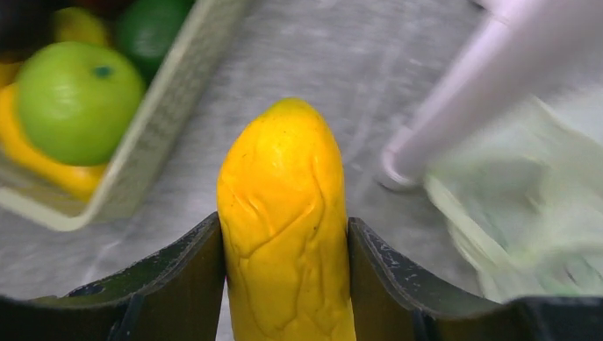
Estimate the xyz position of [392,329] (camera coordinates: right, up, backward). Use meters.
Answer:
(0.018, -0.031, -0.072)

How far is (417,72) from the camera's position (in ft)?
1.146

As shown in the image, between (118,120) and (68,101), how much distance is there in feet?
0.100

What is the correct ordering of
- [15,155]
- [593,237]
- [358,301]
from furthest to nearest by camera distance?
[15,155]
[593,237]
[358,301]

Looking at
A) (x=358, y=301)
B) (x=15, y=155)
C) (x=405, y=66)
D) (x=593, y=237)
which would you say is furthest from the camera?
(x=405, y=66)

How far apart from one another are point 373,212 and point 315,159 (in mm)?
212

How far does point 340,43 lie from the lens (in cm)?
35.5

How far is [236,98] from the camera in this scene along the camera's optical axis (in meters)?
0.345

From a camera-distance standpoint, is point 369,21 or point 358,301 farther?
point 369,21

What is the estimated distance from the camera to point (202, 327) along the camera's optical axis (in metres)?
0.103

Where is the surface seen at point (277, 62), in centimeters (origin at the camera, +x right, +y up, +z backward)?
(-2.2, 9.9, -35.1)

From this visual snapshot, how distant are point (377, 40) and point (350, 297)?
28.4 centimetres

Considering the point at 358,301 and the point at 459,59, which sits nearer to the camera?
the point at 358,301

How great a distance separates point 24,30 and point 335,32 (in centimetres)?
24.5

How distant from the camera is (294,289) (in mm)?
123

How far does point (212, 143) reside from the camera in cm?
33.7

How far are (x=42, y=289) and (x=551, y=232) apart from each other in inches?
15.42

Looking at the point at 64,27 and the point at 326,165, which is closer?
the point at 326,165

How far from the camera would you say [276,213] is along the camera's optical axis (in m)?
0.123

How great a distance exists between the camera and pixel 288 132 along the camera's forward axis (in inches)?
5.10

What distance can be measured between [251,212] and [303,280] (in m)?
0.028

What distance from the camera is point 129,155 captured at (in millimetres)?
259

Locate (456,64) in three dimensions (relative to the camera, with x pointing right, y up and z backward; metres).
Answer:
(0.135, 0.092, -0.329)
